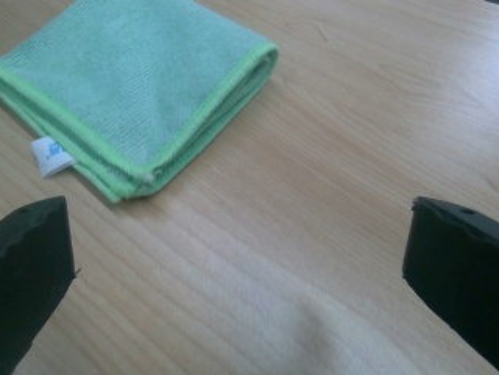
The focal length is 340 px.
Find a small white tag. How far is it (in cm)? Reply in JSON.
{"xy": [55, 160], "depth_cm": 17.1}
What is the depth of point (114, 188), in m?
0.16
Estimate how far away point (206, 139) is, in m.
0.18
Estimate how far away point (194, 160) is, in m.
0.18
